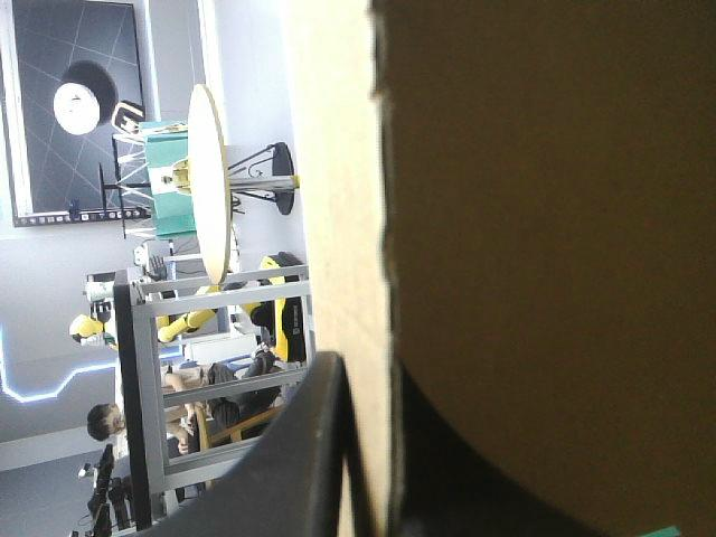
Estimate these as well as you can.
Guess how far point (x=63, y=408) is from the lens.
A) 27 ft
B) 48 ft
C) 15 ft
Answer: C) 15 ft
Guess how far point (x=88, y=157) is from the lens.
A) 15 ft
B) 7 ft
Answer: A) 15 ft
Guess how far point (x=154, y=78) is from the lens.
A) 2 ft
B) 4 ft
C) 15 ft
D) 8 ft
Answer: C) 15 ft
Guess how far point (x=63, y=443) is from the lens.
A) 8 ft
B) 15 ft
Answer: B) 15 ft
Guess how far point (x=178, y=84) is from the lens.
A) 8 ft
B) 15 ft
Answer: B) 15 ft
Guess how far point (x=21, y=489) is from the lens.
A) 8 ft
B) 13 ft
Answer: B) 13 ft
